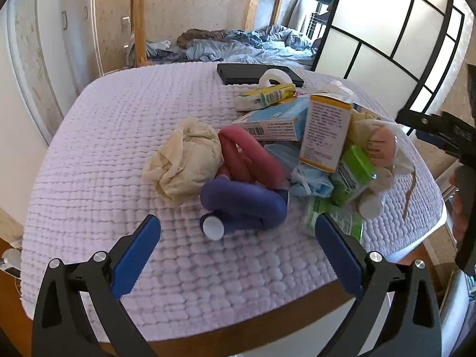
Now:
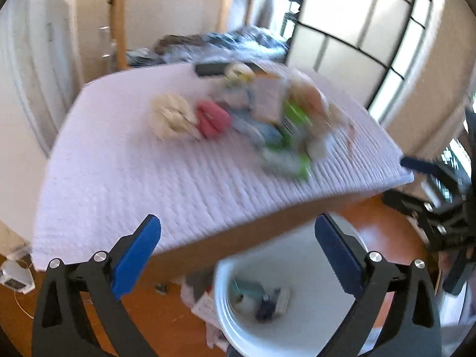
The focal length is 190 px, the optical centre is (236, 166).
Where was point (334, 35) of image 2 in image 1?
[367, 42]
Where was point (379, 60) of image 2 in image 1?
[411, 72]
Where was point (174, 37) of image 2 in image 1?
[198, 31]
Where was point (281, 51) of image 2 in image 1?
[309, 53]
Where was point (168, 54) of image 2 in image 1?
[191, 48]
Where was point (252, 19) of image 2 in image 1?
[279, 18]
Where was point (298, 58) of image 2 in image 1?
[329, 64]
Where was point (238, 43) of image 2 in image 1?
[265, 41]
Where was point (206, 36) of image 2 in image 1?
[232, 32]
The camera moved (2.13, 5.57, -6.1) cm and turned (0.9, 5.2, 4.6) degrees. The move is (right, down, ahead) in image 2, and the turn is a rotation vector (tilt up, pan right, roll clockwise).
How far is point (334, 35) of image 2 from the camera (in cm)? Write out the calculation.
Same point in image 1: (367, 42)
Lens distortion: too large to triangulate
Depth by eye: about 89.6 cm
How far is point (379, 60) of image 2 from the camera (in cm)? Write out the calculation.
Same point in image 1: (411, 72)
Lens distortion: too large to triangulate
Depth by eye: about 79.8 cm
